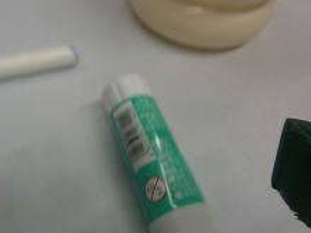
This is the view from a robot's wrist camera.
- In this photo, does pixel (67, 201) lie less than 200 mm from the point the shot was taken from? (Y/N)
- Y
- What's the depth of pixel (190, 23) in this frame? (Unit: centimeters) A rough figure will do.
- 20 cm
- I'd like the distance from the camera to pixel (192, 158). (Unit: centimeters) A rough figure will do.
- 16 cm
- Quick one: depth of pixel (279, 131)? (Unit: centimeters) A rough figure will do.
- 19 cm
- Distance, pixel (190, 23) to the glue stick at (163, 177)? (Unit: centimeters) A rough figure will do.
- 11 cm
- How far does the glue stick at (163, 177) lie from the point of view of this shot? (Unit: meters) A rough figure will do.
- 0.13 m
